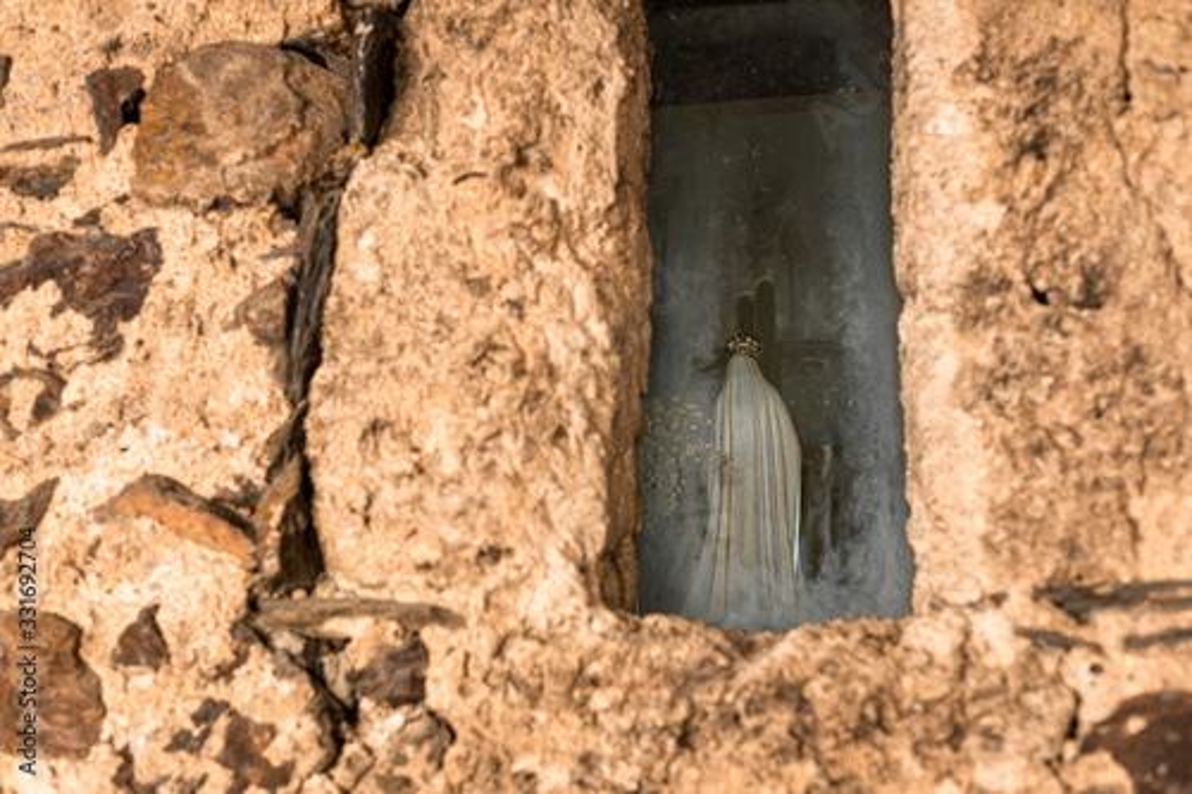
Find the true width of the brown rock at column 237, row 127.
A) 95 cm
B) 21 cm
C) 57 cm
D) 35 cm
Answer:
B)
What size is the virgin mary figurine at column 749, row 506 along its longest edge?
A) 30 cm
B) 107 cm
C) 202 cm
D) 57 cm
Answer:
A)
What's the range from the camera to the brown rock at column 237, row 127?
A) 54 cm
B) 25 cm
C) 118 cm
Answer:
C)
